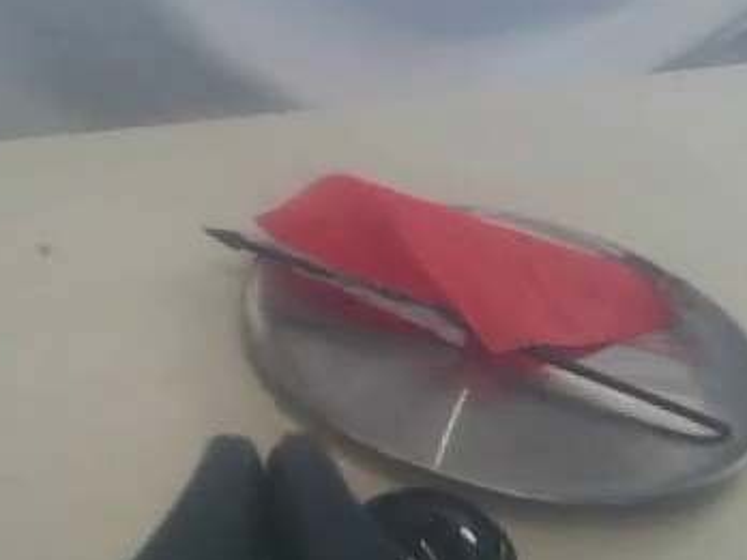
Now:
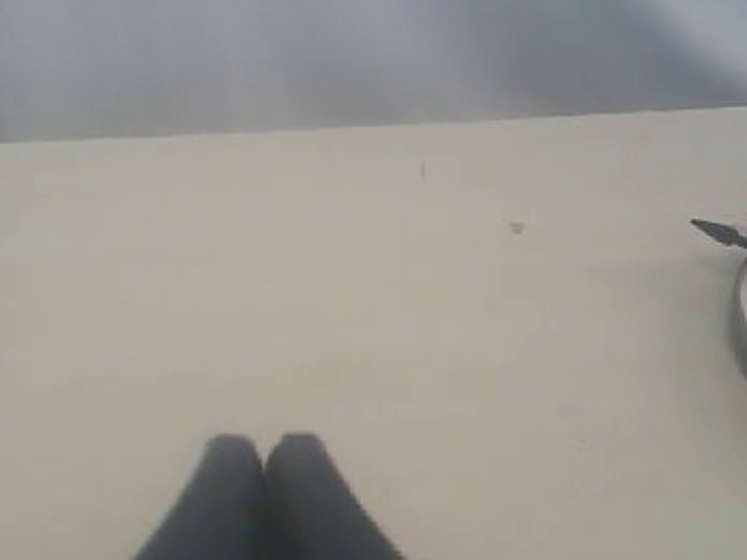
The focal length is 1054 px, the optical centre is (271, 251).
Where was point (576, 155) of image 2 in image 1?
[103, 171]
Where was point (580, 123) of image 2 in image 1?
[107, 138]
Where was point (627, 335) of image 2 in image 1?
[151, 348]
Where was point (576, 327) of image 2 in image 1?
[102, 346]
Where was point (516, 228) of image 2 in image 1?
[43, 251]
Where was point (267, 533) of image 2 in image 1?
on the gripper
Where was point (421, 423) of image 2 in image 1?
out of view
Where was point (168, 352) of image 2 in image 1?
out of view
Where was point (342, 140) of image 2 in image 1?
out of view
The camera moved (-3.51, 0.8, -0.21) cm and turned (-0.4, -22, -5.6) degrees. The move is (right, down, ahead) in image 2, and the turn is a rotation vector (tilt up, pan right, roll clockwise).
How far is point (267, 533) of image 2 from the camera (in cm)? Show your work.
Match in image 1: it moves with the camera, so can't triangulate
Depth by eye ≈ 9.6 cm
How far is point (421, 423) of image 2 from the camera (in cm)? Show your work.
Match in image 1: out of view, so can't triangulate
Depth by eye ≈ 45.3 cm
